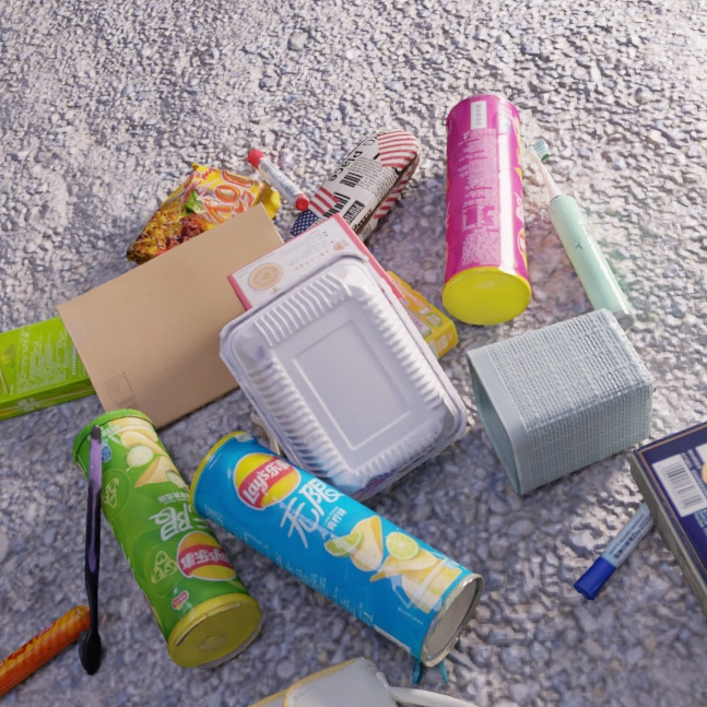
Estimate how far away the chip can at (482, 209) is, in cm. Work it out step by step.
Edges: (488, 94), (486, 325)
Real span parallel to the image plane ~ 20.1 cm
Span in pixels = sqrt((488 - 486)**2 + (325 - 94)**2) = 231 px
Focal length ~ 1000 px
Distance from the camera = focal length * real span / span in pixels = 1000 * 20.1 / 231 = 87.0 cm
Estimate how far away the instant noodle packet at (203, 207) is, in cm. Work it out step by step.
Edges: (127, 250), (280, 197)
Real span parallel to the image plane ~ 15.7 cm
Span in pixels = sqrt((280 - 127)**2 + (250 - 197)**2) = 162 px
Distance from the camera = focal length * real span / span in pixels = 1000 * 15.7 / 162 = 96.9 cm
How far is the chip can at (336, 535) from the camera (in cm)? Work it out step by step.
Edges: (198, 465), (464, 628)
Real span parallel to the image plane ~ 21.9 cm
Span in pixels = sqrt((464 - 198)**2 + (628 - 465)**2) = 312 px
Distance from the camera = focal length * real span / span in pixels = 1000 * 21.9 / 312 = 70.2 cm
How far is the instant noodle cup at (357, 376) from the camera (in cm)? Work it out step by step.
Edges: (283, 291), (403, 475)
Real span parallel to the image plane ~ 16.4 cm
Span in pixels = sqrt((403 - 283)**2 + (475 - 291)**2) = 220 px
Distance from the camera = focal length * real span / span in pixels = 1000 * 16.4 / 220 = 74.5 cm
